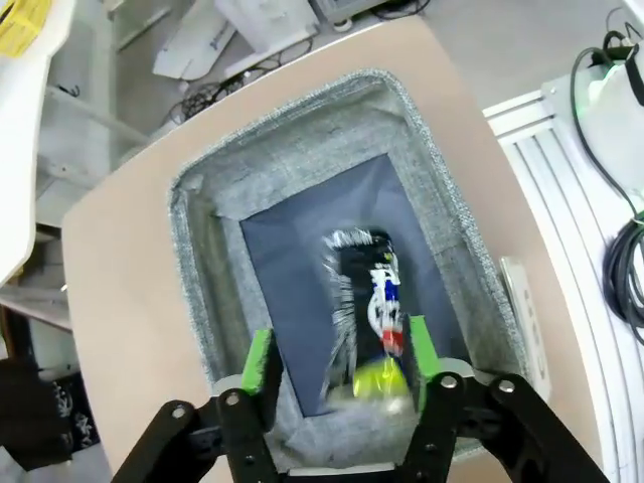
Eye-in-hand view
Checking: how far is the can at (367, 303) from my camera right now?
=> Roughly 26.8cm.
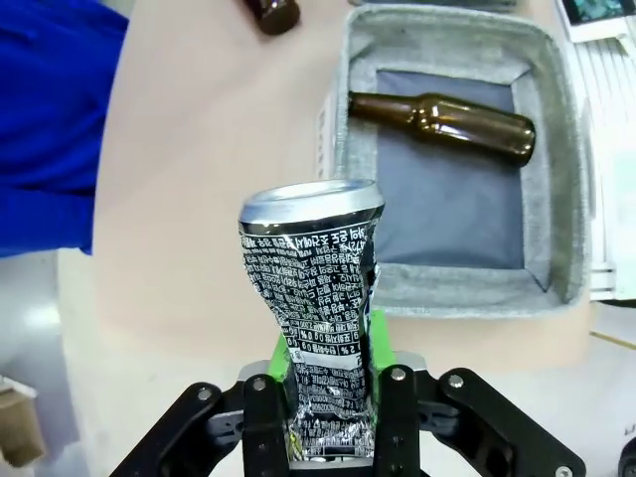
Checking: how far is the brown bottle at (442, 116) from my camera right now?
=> Roughly 30.8cm.
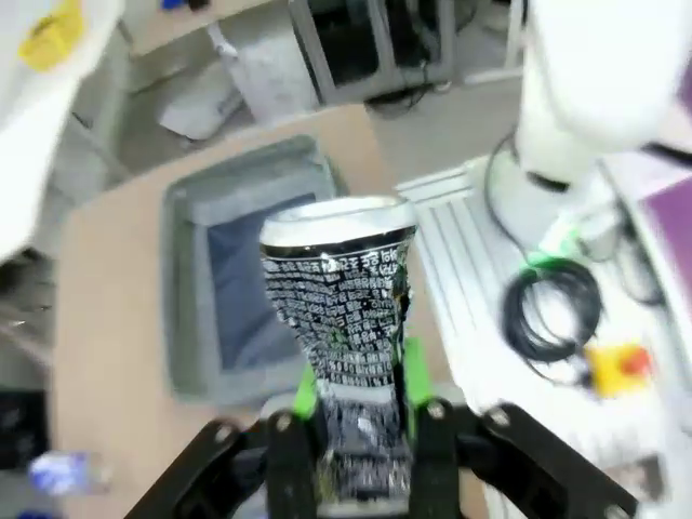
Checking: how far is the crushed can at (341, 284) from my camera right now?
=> Roughly 10.6cm.
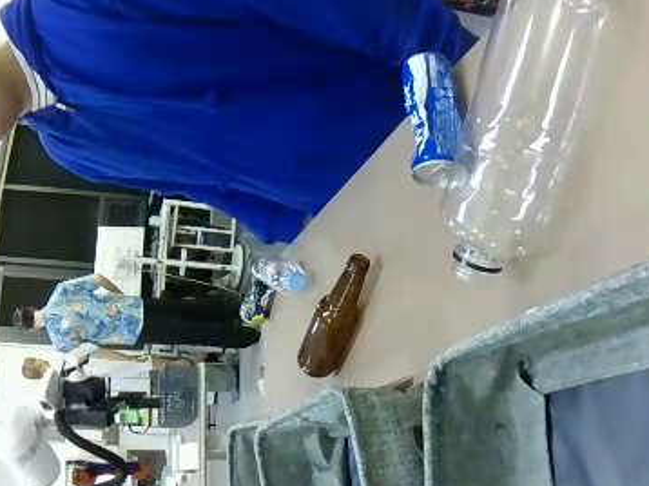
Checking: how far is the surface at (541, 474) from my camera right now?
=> Roughly 43.4cm.
